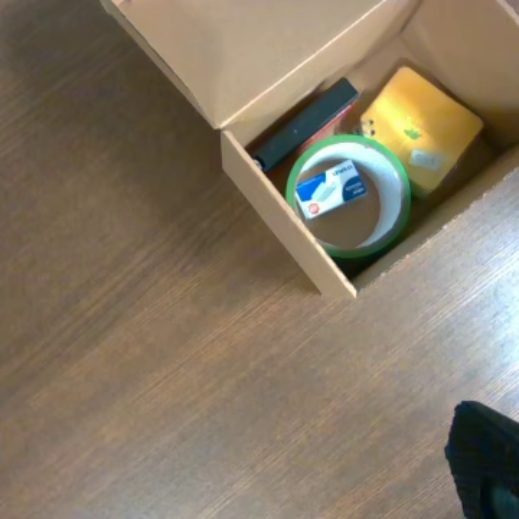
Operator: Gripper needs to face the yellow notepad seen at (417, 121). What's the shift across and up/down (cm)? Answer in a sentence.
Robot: Relative to where the gripper currently aims, the yellow notepad seen at (417, 121) lies 14.9 centimetres to the right and 0.9 centimetres up.
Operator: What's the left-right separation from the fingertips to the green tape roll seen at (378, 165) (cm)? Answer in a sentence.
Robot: The horizontal offset in the image from the tool tip to the green tape roll seen at (378, 165) is 11.2 centimetres to the right.
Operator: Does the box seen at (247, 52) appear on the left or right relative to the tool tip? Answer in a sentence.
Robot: To center on the box seen at (247, 52), the arm must translate right.
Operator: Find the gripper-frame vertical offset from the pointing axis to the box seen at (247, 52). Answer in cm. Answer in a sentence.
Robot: The gripper's vertical error to the box seen at (247, 52), expressed in its own frame, is 6.0 centimetres up.
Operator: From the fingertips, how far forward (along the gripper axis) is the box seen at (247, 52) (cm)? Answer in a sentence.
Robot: In the pointing direction, the distance still to close between the jaws and the box seen at (247, 52) is 25.4 centimetres.
